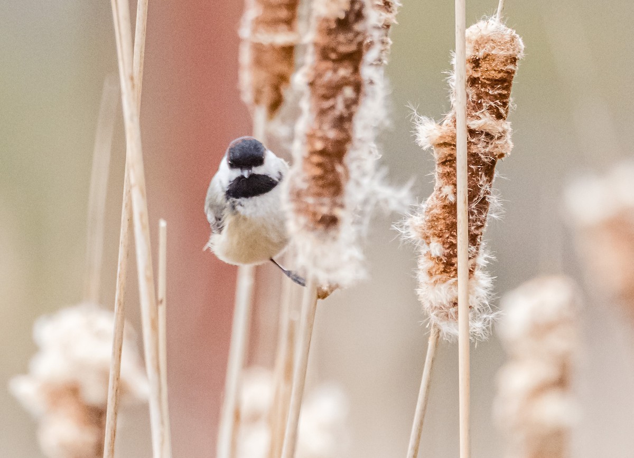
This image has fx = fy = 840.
In the actual world, point 528,298 is how far from point 440,200? In cm, please. Answer in a sentence.
=> The real-world distance between point 528,298 and point 440,200 is approximately 21.0cm.
The black-capped chickadee is how far from the camera? In cm, please. Answer in a sentence.
=> From the lens, the black-capped chickadee is about 47.9cm away.
Distance of the black-capped chickadee at 248,206 relative to the fluffy white cattail seed at 481,158? In cm, please. Answer in a sentence.
=> The 3D distance between the fluffy white cattail seed at 481,158 and the black-capped chickadee at 248,206 comes to 15.3cm.
Looking at this photo, what's the depth of the fluffy white cattail seed at 481,158? In cm, please. Answer in a sentence.
=> From where the picture was taken, the fluffy white cattail seed at 481,158 is about 37.8cm away.
the depth at point 528,298? In cm, please. Answer in a sentence.
=> Point 528,298 sits 56.4cm from the camera.
